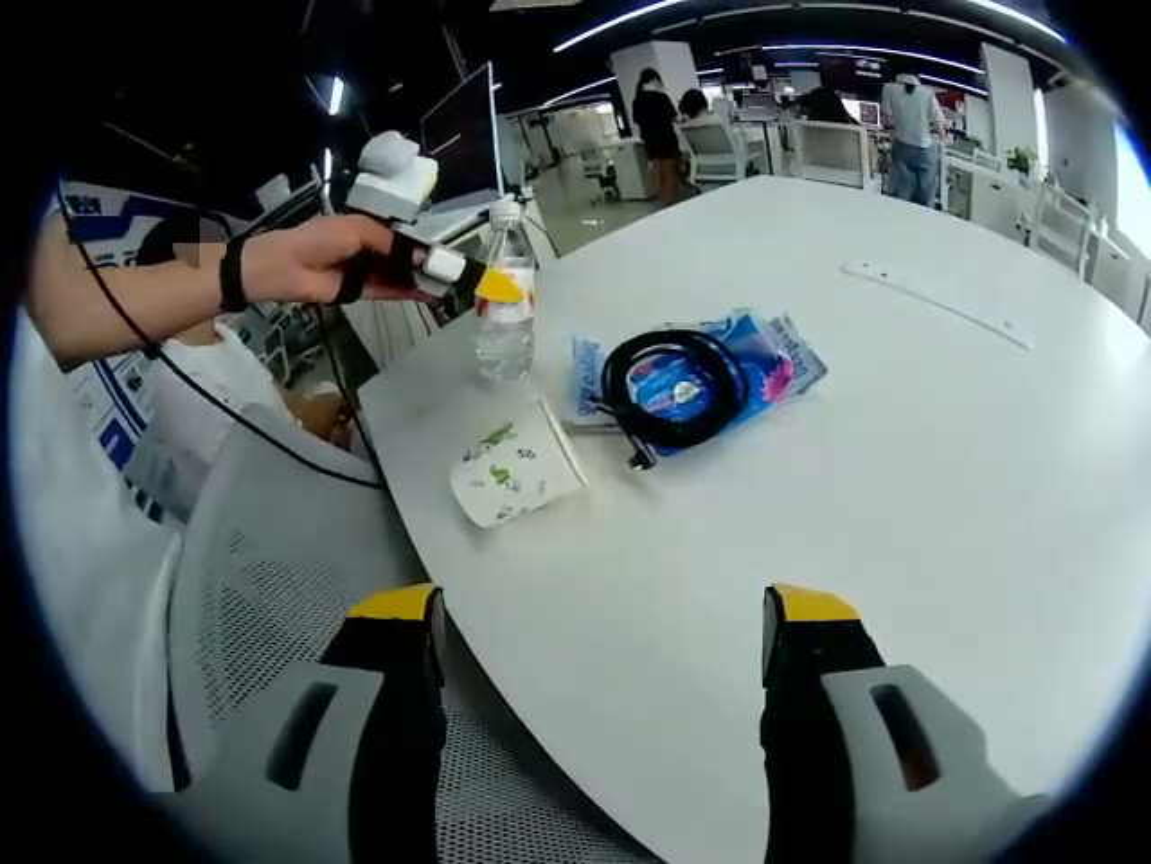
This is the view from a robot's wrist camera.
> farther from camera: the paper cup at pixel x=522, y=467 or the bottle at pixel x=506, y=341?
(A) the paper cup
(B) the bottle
B
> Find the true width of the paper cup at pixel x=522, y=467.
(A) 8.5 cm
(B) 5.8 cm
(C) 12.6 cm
B
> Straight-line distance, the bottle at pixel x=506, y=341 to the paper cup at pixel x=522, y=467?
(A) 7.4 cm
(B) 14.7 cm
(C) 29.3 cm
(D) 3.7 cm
B
